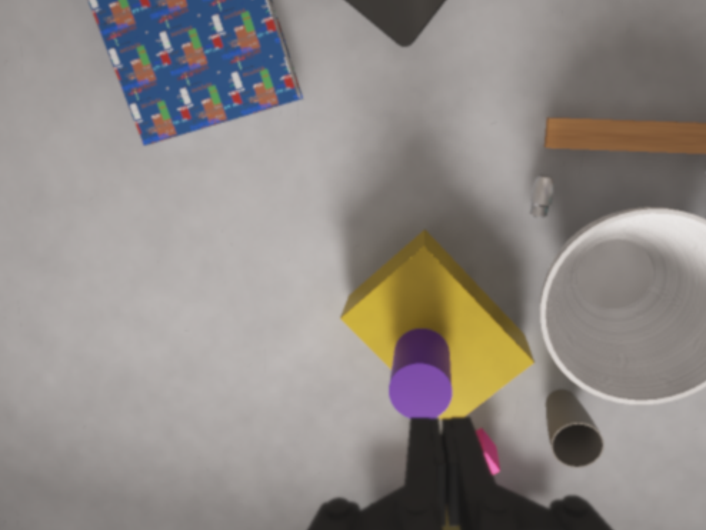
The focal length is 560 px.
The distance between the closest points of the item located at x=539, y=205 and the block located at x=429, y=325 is 3.4 in.
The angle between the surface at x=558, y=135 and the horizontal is 0 deg.
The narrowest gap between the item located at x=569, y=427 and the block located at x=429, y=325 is 2.4 in.
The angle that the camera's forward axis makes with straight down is 21 deg.
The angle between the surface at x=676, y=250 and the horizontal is 53 deg.
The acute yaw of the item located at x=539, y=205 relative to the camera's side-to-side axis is 84 deg.
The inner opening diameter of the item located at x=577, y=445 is 1.8 in.
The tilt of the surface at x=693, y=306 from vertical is 33 deg.
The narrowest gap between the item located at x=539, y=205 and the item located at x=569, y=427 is 7.3 in.
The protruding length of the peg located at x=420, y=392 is 2.6 in.
